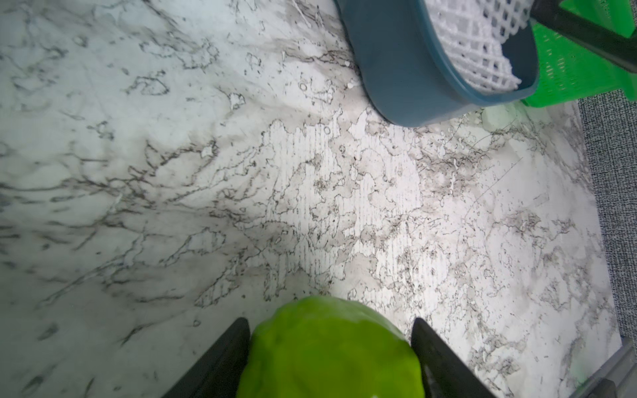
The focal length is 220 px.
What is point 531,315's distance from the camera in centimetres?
25.7

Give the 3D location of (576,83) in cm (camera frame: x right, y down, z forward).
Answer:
(29.9, -13.4, 26.5)

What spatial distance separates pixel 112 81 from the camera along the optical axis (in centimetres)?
9.7

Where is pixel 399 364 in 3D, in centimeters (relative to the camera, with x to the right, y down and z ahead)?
(2.4, 4.9, 7.3)

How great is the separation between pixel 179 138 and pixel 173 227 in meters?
0.040

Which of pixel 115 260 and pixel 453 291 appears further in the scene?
pixel 453 291

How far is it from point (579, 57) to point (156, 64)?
382 mm

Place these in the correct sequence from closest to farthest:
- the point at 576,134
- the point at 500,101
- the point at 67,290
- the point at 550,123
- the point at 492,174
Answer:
the point at 67,290
the point at 500,101
the point at 492,174
the point at 550,123
the point at 576,134

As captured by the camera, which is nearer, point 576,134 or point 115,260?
point 115,260

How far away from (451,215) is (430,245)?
0.133ft

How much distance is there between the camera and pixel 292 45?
0.145 meters

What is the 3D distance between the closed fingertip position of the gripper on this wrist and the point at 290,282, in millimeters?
37

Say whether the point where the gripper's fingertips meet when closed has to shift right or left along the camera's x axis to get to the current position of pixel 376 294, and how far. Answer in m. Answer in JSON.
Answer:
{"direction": "right", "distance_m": 0.035}

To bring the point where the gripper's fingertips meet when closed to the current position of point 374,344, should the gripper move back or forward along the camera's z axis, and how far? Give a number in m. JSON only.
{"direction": "back", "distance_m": 0.021}

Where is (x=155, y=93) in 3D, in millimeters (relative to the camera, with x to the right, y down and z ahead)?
(-79, -48, 104)

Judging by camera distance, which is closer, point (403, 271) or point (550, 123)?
point (403, 271)

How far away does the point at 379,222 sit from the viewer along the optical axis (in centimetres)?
16.2

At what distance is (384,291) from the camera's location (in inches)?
6.16

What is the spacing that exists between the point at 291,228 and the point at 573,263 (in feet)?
1.513

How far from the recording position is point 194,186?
0.107 metres

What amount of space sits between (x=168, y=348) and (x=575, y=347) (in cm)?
48.1

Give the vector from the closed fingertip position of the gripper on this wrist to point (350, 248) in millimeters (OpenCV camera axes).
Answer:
(17, -22, 52)

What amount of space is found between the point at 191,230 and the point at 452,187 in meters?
0.214

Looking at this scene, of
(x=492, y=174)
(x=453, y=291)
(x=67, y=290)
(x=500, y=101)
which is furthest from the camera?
(x=492, y=174)

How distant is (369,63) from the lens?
6.00 inches

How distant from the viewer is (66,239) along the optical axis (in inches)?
3.31

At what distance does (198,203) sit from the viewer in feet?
0.351
